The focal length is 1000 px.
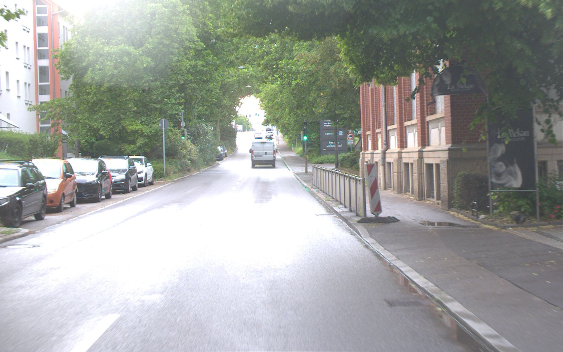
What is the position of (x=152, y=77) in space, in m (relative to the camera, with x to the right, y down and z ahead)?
(-6.59, -4.90, 52.17)

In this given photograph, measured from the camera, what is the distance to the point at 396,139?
36.2 meters

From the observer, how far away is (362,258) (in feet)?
50.4

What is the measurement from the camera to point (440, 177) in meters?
27.0

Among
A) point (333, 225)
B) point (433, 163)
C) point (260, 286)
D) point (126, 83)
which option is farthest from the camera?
point (126, 83)

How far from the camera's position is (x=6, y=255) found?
15844mm

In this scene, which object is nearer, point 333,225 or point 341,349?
point 341,349

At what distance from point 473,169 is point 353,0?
7.30 metres

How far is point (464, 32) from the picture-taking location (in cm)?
1884

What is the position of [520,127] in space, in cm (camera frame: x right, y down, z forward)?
(433, -80, 1807)

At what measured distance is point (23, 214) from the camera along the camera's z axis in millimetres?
23022

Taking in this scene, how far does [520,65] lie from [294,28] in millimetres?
4389

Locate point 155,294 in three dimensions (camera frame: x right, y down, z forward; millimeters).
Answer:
(-1404, 1369, 11333)

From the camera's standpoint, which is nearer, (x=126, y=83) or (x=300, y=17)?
(x=300, y=17)

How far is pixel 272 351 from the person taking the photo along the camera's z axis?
8184 mm

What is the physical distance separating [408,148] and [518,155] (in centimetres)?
1328

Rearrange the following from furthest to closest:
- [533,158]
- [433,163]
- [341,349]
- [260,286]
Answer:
[433,163] → [533,158] → [260,286] → [341,349]

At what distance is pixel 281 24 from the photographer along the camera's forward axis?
19.2 m

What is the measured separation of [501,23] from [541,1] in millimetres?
2187

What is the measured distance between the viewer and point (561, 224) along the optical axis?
1793 cm

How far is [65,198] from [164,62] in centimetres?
2557

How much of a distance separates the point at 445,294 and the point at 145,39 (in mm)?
53311
